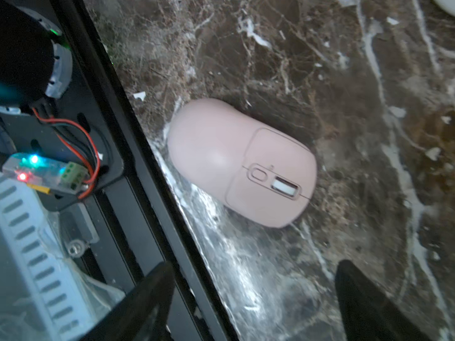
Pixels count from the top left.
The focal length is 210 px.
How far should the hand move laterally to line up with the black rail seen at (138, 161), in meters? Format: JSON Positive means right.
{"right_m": -0.091}
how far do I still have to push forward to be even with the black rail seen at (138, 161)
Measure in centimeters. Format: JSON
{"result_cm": 7.9}
